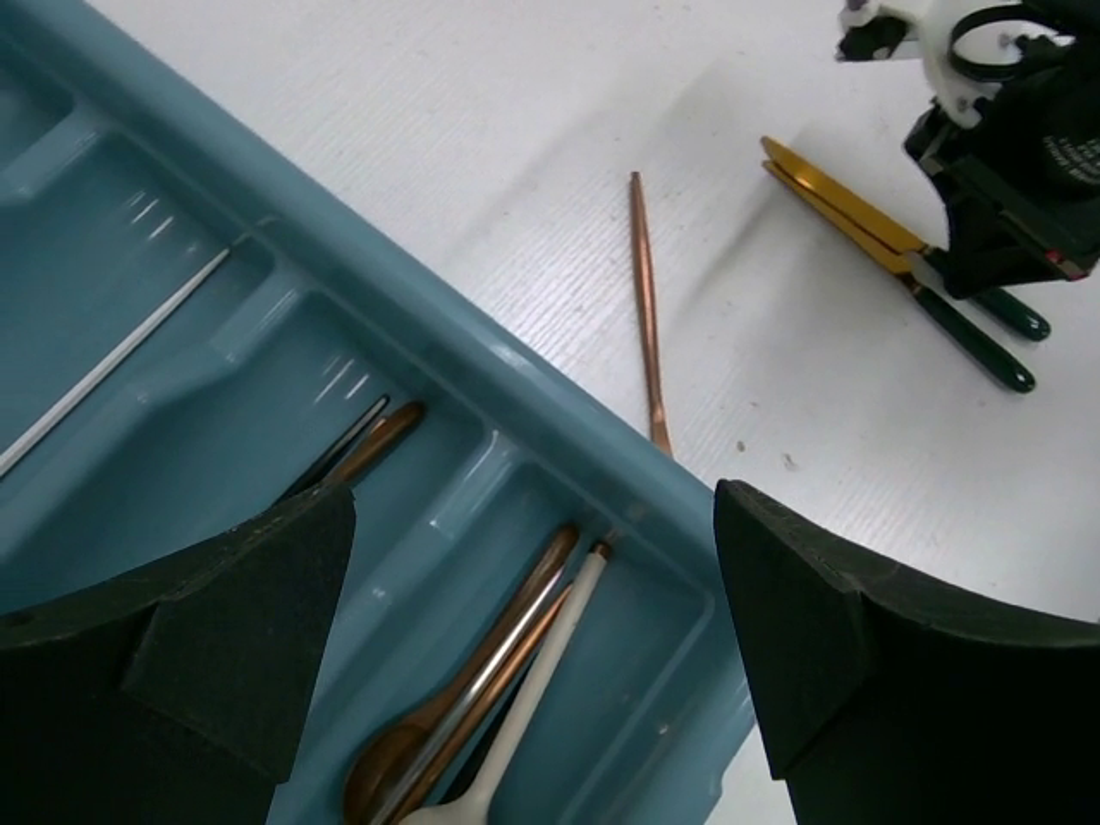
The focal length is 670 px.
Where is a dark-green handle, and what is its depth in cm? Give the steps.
Pixel: (971, 339)
Edges: (918, 289), (1030, 391)
Span in pixels = √((1030 − 918)² + (391 − 289)²) = 151 px
Actual span ≈ 8.3 cm
Distance from the camera = focal length × actual span ÷ span in pixels = 670 × 8.3 ÷ 151 = 36.8 cm
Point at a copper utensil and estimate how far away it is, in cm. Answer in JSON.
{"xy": [640, 224], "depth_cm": 36.9}
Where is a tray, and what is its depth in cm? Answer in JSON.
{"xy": [131, 179], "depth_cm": 31.5}
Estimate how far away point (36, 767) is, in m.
0.063
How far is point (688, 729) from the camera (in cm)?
24.3
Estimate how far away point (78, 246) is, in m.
0.314
